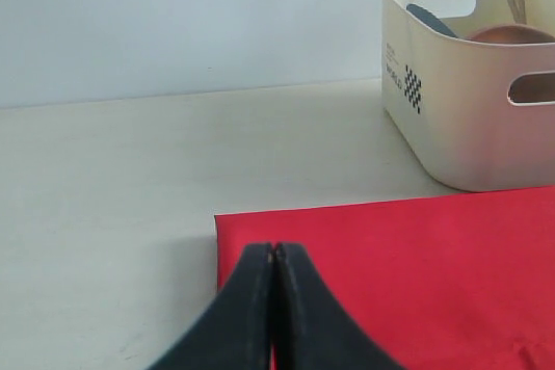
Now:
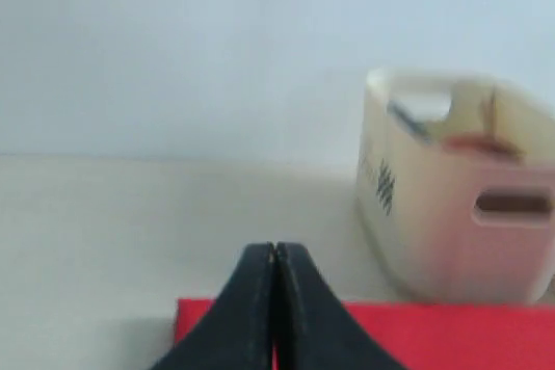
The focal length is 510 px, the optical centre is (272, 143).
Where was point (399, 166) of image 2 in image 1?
[424, 70]
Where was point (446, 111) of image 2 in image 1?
[471, 10]
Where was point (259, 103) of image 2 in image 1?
[272, 25]
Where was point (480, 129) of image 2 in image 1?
[511, 20]
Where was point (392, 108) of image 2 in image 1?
[412, 13]
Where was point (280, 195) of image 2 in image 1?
[304, 118]
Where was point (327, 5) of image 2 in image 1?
out of view
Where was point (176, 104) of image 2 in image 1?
[187, 38]
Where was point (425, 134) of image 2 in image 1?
[449, 31]
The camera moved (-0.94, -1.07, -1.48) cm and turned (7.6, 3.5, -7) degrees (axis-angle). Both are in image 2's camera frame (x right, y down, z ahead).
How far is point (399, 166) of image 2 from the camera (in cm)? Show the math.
In image 1: (424, 70)
Lens distortion: small
Without the rotation = (424, 70) rotated by (-7.6, -3.5, 7) degrees = (393, 155)
Disparity in y = 155 - 166 = -11 px
Pixels from centre = 155 - 143 = 12 px
Depth = (focal length * move down - pixels from centre * move ahead) / disparity = (510 * (-1.07) - 12 * (-1.48)) / (-11) = (-545.7 - (-17.76)) / (-11) = -527.94 / (-11) = 48.0 cm
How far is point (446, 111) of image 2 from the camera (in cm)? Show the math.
In image 1: (471, 10)
Lens distortion: small
Without the rotation = (471, 10) rotated by (-7.6, -3.5, 7) degrees = (442, 104)
Disparity in y = 104 - 111 = -7 px, too small to triangulate
Depth by eye: about 70.3 cm
